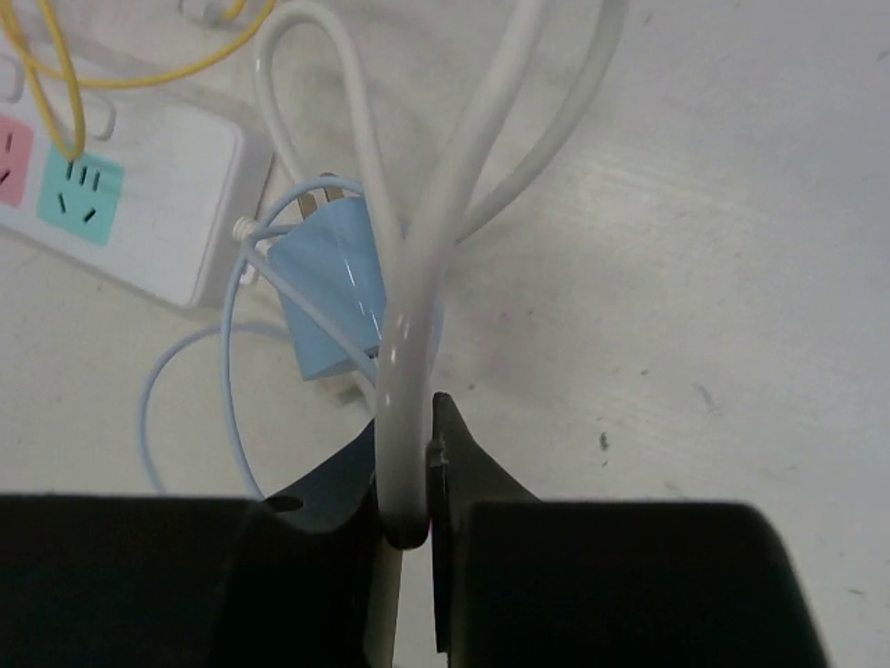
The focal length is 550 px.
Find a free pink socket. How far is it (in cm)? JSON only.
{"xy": [17, 160], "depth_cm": 23.2}
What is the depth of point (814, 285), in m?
0.21
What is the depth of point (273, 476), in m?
0.27
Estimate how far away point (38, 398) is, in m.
0.28
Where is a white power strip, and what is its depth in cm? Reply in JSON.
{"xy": [146, 208], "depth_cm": 22.7}
